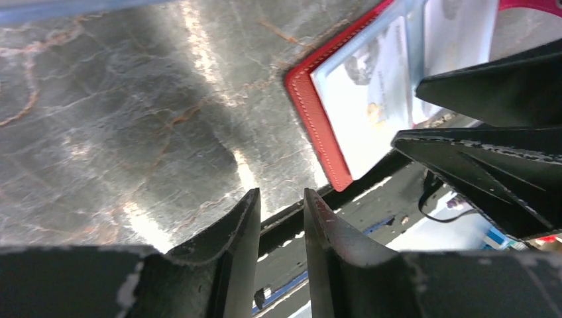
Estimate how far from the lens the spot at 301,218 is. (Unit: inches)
Close to 8.7 in.
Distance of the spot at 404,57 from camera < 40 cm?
Yes
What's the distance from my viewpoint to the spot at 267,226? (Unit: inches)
About 8.0 in.
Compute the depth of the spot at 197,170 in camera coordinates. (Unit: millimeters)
Maybe 140 mm.
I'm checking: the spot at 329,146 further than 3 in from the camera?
Yes
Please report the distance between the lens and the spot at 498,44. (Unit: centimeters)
Somewhere near 22.7 cm.
